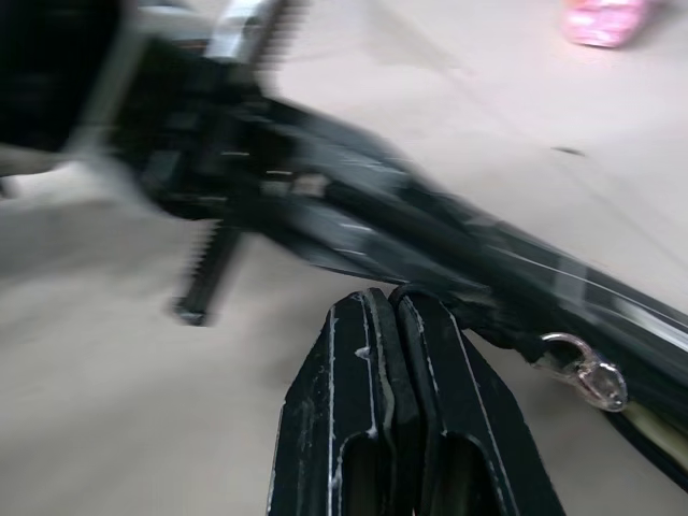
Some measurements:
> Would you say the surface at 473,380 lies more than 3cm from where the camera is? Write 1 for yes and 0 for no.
1
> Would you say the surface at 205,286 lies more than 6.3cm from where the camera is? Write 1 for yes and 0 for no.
1
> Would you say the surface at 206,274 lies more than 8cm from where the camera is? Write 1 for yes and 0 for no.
1
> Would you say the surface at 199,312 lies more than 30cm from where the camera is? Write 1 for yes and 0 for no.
0
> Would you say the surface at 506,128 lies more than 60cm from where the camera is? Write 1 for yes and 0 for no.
0
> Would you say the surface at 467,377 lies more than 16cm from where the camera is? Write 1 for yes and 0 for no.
0
